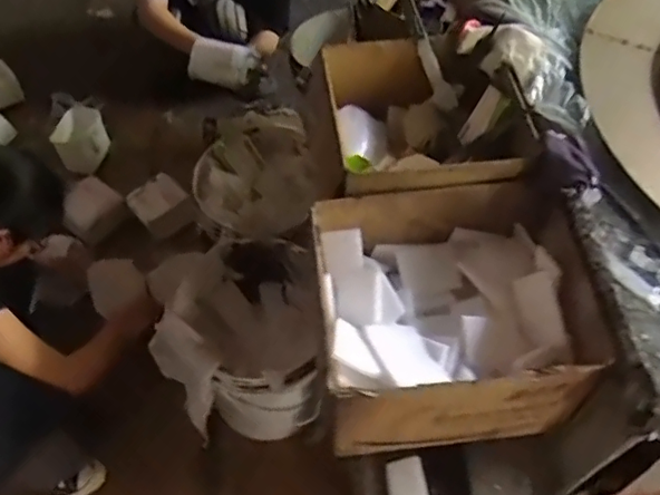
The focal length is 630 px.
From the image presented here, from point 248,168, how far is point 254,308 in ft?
1.053

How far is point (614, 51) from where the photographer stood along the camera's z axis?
1.111 meters

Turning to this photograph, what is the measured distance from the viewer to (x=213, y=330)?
4.158 feet

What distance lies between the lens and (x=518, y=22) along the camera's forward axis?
1.097 m

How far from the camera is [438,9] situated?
122.8 centimetres

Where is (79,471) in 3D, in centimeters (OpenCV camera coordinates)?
(-53.7, 48.0, 134.4)

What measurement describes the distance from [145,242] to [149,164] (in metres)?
0.323

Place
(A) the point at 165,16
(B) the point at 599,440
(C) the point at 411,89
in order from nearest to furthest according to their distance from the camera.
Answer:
(B) the point at 599,440 < (C) the point at 411,89 < (A) the point at 165,16

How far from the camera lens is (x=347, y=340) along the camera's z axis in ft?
2.873

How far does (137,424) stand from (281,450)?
335 millimetres

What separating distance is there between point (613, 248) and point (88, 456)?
3.726 ft

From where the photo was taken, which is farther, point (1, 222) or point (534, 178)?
point (1, 222)

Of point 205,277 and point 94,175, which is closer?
point 205,277

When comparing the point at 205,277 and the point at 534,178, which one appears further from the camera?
the point at 205,277

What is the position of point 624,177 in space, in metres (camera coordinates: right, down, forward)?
(0.423, -0.100, 0.897)

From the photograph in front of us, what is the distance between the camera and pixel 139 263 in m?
1.644

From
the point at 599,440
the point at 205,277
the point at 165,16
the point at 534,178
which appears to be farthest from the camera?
the point at 165,16

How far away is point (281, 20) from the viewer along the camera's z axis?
69.39 inches

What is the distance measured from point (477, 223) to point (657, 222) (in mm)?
256

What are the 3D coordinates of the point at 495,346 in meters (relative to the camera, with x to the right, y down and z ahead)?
(0.237, 0.141, 0.895)

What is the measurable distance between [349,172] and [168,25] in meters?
0.961

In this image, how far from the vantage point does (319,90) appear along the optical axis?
3.614 ft

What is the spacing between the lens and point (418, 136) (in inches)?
44.08
